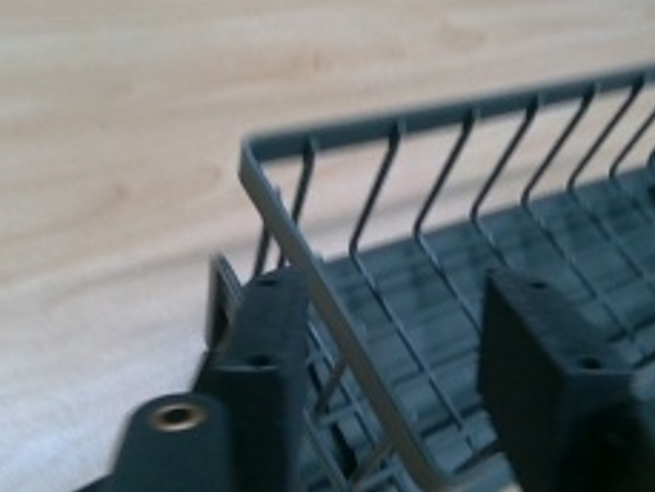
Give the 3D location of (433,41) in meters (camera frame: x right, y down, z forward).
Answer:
(0.066, -0.127, 0.394)

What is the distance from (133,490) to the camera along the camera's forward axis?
5.7 centimetres

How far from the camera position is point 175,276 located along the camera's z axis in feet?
0.81

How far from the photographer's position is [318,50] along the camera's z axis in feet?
1.18

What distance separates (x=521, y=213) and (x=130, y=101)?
195mm

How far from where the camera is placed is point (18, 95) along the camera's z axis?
285mm

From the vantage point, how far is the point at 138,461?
0.198 feet

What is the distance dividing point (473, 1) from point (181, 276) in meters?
0.31

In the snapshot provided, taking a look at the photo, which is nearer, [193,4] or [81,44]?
[81,44]

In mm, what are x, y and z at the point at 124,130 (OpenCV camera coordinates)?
(-92, -52, 287)

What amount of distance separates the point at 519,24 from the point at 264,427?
0.42 m

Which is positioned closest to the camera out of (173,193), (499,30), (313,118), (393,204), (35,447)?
(35,447)

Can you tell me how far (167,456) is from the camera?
0.201 ft

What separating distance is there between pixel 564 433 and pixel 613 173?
0.30m

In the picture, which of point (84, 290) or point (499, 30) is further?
point (499, 30)

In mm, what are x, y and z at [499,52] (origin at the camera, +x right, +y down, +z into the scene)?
(110, -123, 404)

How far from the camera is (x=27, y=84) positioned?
29.1 centimetres

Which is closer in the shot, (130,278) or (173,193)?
(130,278)

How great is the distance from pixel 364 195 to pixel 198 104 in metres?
0.09

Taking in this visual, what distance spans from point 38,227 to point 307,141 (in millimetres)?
123

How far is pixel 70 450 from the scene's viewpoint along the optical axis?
0.645ft

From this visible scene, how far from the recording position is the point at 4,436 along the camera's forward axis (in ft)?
0.64

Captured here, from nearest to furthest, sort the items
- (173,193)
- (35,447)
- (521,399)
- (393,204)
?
(521,399), (35,447), (173,193), (393,204)
